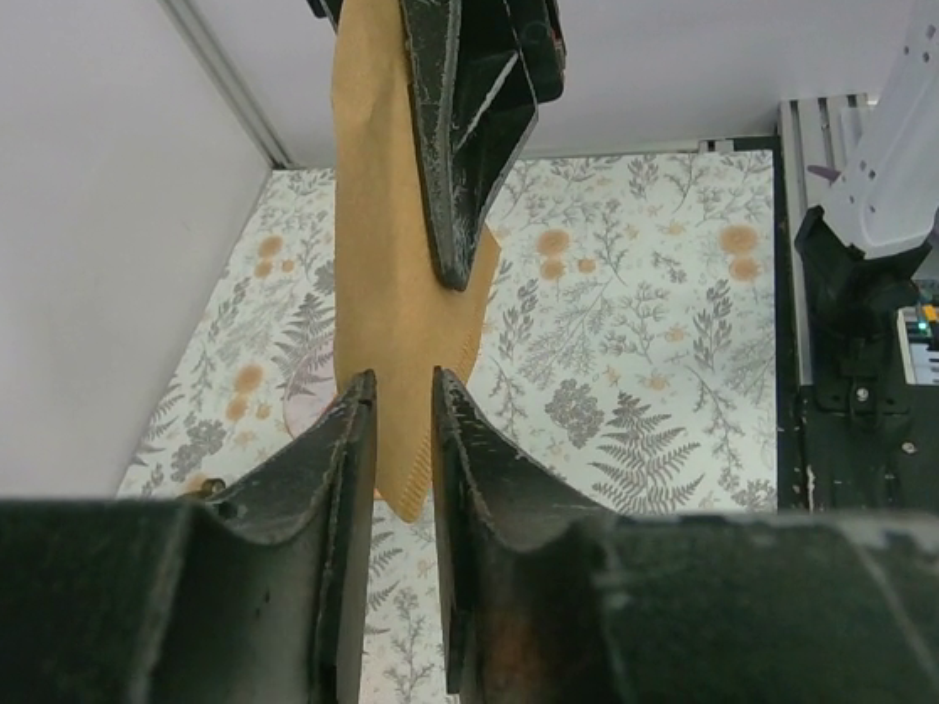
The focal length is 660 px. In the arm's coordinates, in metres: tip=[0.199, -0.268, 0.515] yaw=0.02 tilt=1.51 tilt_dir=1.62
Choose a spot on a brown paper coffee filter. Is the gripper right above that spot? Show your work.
Brown paper coffee filter: at (403, 325)
Where the gripper would land: (631, 677)
Error right in the picture ~ -0.002 m
Error up in the picture ~ 0.021 m
Picture right, in the arm's axes = (cos(yaw), sin(yaw)) = (cos(0.02), sin(0.02)) = (1.000, 0.020)
Picture up, in the arm's axes = (-sin(yaw), cos(yaw)) = (-0.020, 1.000)
Move = error right * picture right + error up * picture up = -0.002 * (1.000, 0.020) + 0.021 * (-0.020, 1.000) = (-0.002, 0.021) m
Target = tip + move = (0.199, -0.268) + (-0.002, 0.021) = (0.197, -0.247) m
Distance to move = sqrt((-0.002)**2 + 0.021**2) = 0.021 m
Lined up (within 0.02 m)? 0.021 >= 0.02, so no
